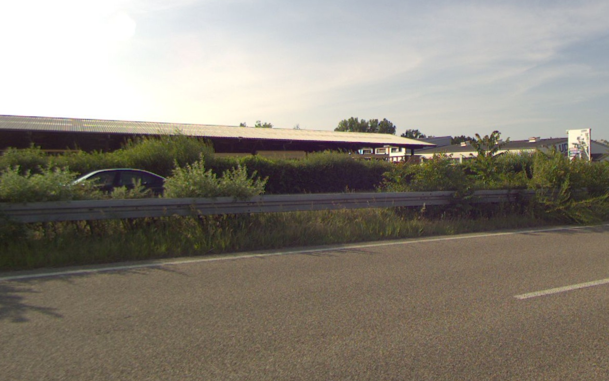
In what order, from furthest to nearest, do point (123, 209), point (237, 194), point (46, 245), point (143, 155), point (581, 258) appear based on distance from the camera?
1. point (143, 155)
2. point (237, 194)
3. point (123, 209)
4. point (46, 245)
5. point (581, 258)

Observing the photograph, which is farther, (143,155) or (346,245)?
(143,155)

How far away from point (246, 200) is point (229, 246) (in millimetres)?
1456

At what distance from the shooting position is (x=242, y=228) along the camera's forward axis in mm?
9117

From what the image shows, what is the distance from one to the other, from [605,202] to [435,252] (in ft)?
26.9

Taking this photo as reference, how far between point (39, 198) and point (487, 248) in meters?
7.01

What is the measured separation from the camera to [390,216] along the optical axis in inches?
422

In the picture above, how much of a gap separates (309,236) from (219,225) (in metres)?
1.54

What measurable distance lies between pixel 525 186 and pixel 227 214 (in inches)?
305

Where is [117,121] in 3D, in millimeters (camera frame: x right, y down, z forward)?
(-22193, -8093, 65179)

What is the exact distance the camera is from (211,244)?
8.43m

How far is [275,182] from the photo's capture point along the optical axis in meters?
32.8

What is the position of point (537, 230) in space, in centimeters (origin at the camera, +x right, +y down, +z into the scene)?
(479, 81, 997)

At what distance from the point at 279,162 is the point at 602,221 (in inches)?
911

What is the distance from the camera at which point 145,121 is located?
6806cm

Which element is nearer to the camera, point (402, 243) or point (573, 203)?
point (402, 243)

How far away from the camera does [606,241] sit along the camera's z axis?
28.8 ft

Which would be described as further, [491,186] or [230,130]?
[230,130]

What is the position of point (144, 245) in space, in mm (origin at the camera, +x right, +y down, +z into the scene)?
(-2374, 783, 8251)

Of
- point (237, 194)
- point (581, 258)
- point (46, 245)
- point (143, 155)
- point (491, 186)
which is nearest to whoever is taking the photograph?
point (581, 258)

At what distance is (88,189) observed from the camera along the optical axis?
910 centimetres

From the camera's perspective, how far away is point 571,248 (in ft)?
26.4

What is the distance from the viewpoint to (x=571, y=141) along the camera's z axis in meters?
61.4
